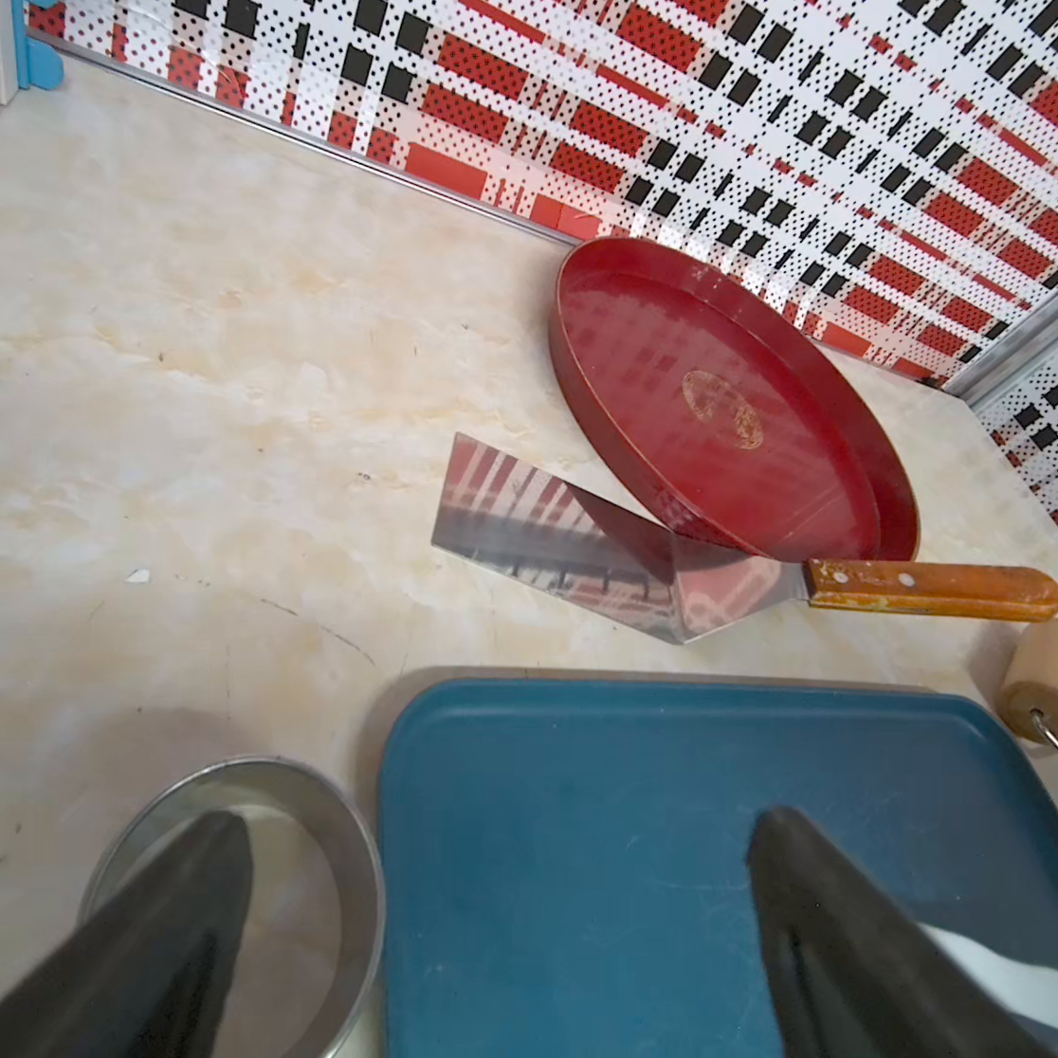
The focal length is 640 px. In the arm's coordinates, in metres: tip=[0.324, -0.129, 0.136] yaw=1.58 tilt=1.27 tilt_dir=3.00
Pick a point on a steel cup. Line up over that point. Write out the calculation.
Steel cup: pixel (310, 888)
Spot straight below the gripper: (306, 979)
Error right in the picture ≈ -0.003 m
Error up in the picture ≈ 0.020 m
Picture right, in the arm's axes = (cos(yaw), sin(yaw)) = (cos(1.58), sin(1.58)) = (-0.009, 1.000)
Picture up, in the arm's axes = (-sin(yaw), cos(yaw)) = (-1.000, -0.009)
Move = error right × picture right + error up × picture up = -0.003 × (-0.009, 1.000) + 0.020 × (-1.000, -0.009) = (-0.020, -0.003) m
Target = tip + move = (0.324, -0.129) + (-0.020, -0.003) = (0.304, -0.132) m
Distance to move = √((-0.020)² + (-0.003)²) = 0.02022 m
Lined up to begin with (within 0.02 m)? 0.02022 ≥ 0.02, so no
